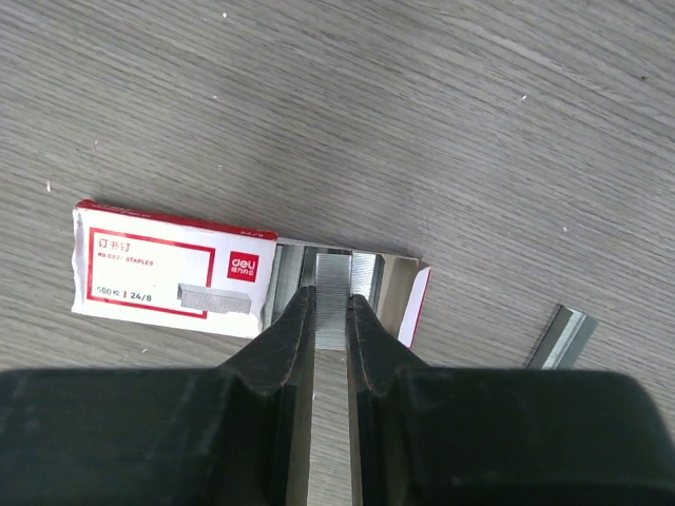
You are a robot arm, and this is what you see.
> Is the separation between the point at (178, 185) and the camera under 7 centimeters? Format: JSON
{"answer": false}
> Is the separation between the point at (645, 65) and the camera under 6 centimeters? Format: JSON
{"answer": false}
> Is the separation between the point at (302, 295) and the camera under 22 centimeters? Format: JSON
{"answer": true}
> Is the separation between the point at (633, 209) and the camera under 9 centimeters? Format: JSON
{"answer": false}
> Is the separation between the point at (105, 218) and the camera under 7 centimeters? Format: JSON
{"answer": false}
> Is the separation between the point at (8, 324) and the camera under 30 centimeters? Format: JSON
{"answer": true}
